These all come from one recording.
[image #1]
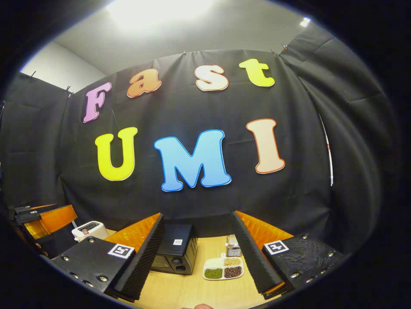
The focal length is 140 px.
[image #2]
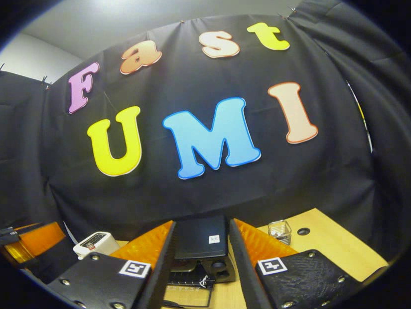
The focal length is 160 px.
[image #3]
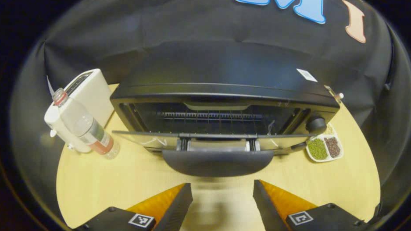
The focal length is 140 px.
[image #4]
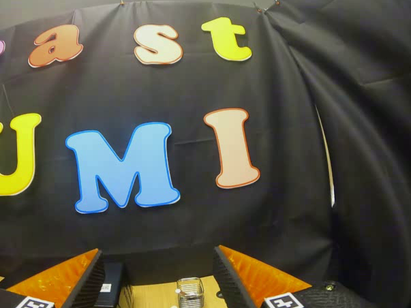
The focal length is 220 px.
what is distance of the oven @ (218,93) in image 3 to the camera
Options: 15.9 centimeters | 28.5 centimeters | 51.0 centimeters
15.9 centimeters

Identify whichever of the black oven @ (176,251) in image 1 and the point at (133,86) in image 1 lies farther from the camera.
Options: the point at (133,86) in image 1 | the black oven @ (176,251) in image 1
the point at (133,86) in image 1

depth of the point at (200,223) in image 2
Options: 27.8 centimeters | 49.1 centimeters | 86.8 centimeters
49.1 centimeters

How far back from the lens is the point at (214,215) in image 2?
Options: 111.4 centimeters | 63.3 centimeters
63.3 centimeters

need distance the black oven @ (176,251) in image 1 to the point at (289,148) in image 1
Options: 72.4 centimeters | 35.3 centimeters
72.4 centimeters

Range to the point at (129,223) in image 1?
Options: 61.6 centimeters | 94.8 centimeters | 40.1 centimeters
61.6 centimeters

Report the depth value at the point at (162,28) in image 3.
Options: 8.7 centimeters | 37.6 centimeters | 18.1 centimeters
37.6 centimeters

